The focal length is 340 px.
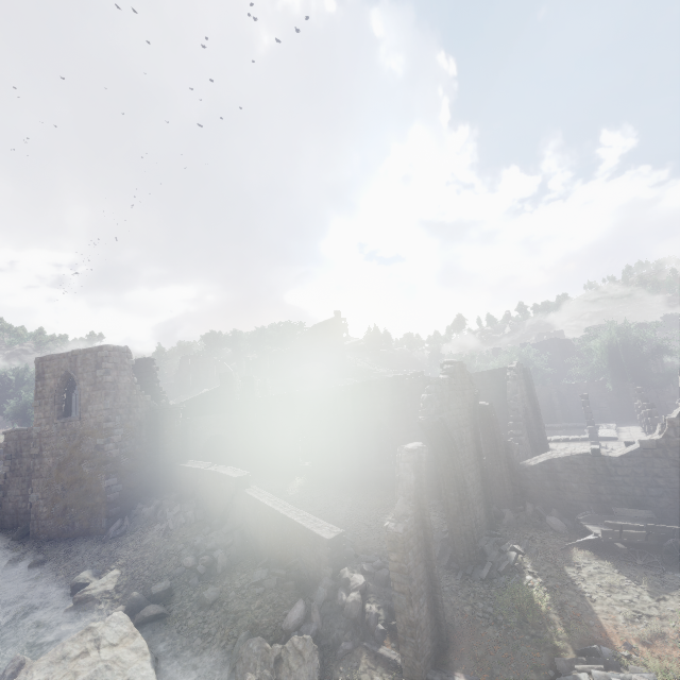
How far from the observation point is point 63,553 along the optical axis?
1872 cm

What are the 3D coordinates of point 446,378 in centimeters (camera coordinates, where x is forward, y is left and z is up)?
(1397, -439, -159)

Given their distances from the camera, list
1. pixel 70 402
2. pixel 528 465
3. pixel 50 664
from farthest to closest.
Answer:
1. pixel 70 402
2. pixel 528 465
3. pixel 50 664

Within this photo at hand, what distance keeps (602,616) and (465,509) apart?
438 centimetres

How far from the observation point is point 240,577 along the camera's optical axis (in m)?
14.2

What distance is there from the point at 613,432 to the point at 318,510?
27.1m

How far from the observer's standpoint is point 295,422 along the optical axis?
90.7 ft

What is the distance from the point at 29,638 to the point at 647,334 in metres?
53.4

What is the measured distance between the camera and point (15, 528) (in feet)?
75.8

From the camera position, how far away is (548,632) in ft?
31.2

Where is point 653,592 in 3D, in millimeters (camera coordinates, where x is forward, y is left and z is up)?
(10531, -9725, -7816)

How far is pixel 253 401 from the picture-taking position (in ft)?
99.7

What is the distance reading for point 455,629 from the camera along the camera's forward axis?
10.2 meters

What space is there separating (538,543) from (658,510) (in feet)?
17.8

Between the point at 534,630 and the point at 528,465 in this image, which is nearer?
the point at 534,630

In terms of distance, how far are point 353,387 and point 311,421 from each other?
16.1 ft

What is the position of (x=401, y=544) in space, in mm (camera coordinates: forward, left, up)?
(9320, -1675, -5607)

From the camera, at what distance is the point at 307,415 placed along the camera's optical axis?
88.5 ft

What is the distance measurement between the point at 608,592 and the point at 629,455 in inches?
268

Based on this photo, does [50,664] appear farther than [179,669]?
No

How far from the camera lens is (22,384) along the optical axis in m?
58.5

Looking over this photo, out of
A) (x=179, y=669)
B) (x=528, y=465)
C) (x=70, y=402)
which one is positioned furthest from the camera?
(x=70, y=402)

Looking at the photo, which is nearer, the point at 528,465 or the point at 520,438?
the point at 528,465
